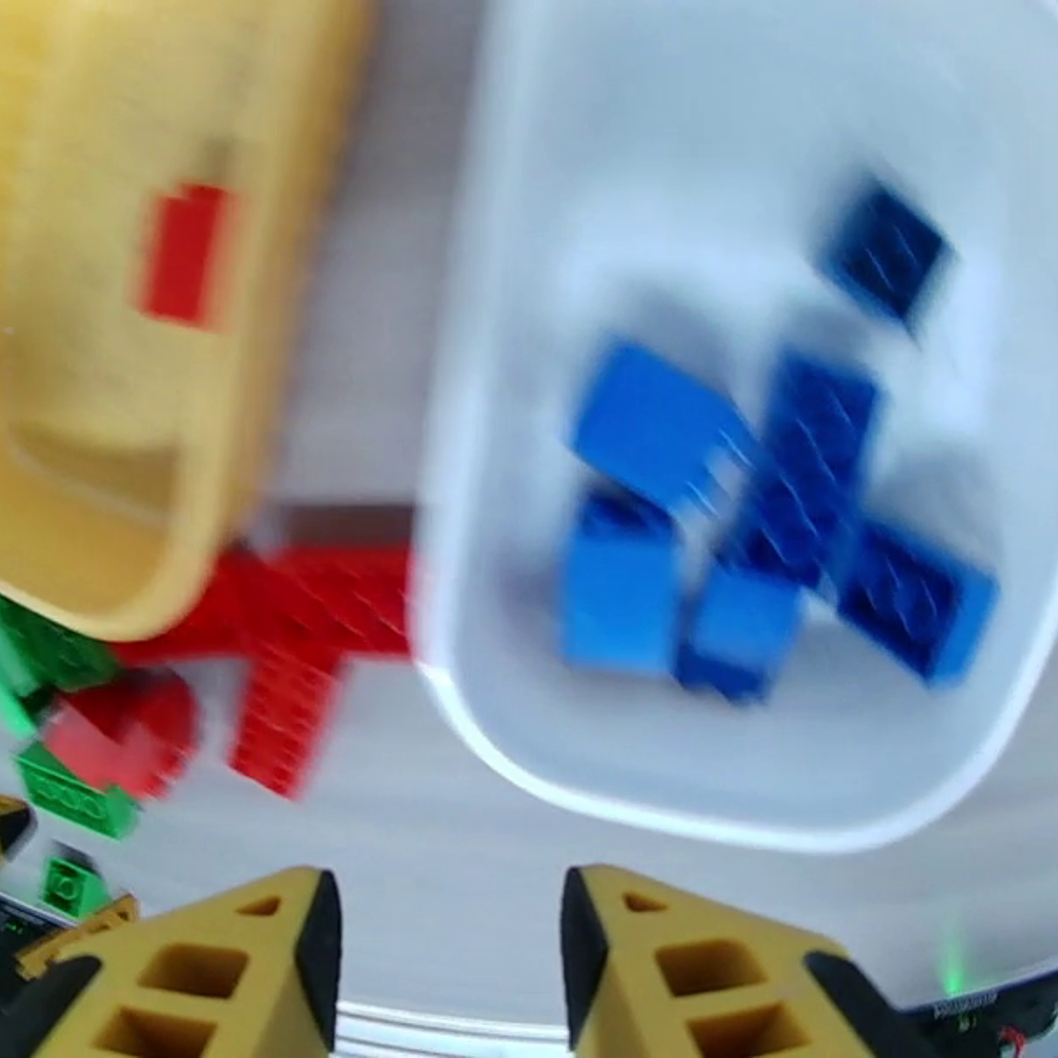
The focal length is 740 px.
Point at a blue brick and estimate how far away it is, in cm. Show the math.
Pixel: (653, 427)
Edge pixels: (591, 392), (712, 464)
Span in pixels = √((712 - 591)² + (464 - 392)²) = 141 px
Physical span ≈ 3.5 cm
Distance = focal length · physical span / span in pixels = 740 · 3.5 / 141 = 18.4 cm
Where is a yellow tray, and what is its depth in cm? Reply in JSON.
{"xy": [73, 439], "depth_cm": 25.6}
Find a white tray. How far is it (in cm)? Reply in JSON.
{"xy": [669, 148], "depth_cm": 18.0}
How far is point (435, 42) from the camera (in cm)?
18.7
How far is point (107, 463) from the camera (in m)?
0.256
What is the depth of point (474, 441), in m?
0.157
